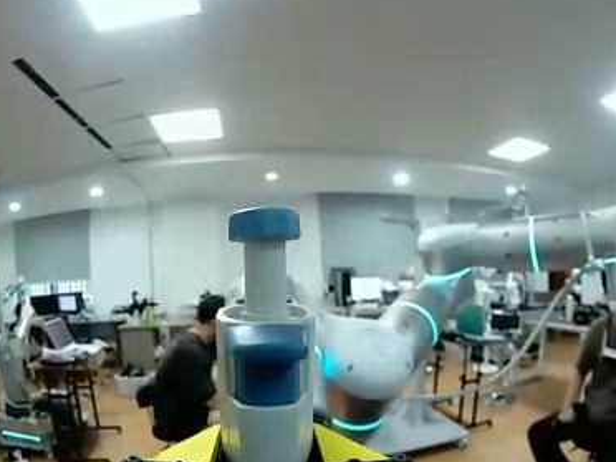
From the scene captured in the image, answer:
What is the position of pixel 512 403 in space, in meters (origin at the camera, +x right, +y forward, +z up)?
(1.985, 2.606, -1.475)

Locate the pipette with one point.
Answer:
[265, 363]

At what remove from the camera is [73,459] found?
1.586 meters

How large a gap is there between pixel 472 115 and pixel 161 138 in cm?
299.8

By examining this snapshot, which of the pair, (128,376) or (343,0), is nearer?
(343,0)

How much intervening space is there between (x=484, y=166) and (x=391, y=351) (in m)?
4.914

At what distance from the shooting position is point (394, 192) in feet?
19.507

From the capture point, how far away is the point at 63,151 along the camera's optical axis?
2.881 metres

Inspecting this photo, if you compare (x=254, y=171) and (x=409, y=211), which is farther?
(x=409, y=211)

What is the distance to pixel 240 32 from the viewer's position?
183.8 centimetres

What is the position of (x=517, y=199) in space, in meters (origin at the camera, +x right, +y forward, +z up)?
(2.886, 4.244, 0.557)

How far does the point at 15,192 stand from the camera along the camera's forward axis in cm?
319.4

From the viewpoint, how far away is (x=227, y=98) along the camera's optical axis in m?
2.663

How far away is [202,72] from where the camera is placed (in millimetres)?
2206

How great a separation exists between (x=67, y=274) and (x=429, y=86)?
5.355 m

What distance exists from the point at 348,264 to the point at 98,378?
4.067 m

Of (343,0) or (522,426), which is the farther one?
(522,426)

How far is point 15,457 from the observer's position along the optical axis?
139.6 cm
